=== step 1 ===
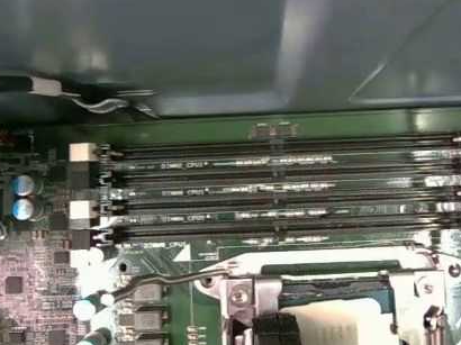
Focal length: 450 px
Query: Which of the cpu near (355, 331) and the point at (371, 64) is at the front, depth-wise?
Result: the point at (371, 64)
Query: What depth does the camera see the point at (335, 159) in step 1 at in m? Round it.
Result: approx. 0.17 meters
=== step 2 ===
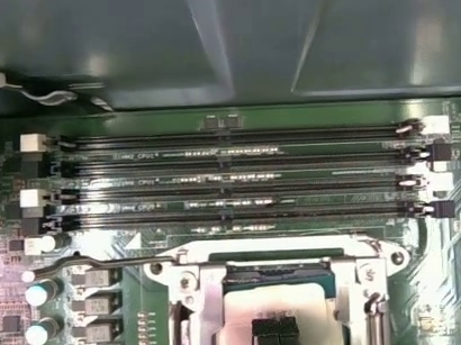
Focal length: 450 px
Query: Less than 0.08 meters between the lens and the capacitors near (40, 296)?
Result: no
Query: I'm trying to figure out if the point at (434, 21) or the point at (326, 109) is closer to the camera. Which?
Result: the point at (434, 21)
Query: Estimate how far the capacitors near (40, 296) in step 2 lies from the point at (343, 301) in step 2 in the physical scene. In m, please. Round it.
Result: approx. 0.11 meters
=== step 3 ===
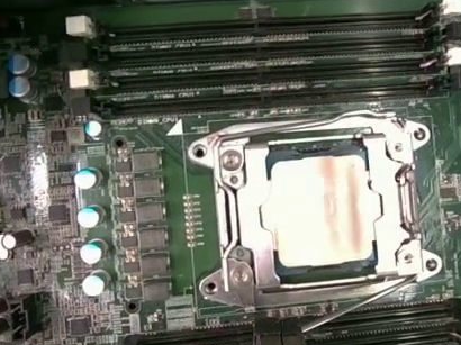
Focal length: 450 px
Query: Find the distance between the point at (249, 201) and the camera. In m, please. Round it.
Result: approx. 0.18 meters
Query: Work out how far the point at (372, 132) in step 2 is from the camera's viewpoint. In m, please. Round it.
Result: approx. 0.17 meters
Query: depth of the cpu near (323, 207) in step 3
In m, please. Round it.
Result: approx. 0.18 meters
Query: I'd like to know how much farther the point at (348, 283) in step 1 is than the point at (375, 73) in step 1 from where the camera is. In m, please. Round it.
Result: approx. 0.04 meters
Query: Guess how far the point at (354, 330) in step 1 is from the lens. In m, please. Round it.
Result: approx. 0.16 meters
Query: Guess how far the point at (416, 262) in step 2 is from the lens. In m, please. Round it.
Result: approx. 0.17 meters
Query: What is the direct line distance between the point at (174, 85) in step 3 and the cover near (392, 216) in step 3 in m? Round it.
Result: approx. 0.10 meters
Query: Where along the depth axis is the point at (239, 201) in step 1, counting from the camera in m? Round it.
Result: approx. 0.17 meters
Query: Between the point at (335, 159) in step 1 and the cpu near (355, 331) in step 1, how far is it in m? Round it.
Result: approx. 0.06 meters
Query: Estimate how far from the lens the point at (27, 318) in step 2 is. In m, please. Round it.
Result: approx. 0.18 meters
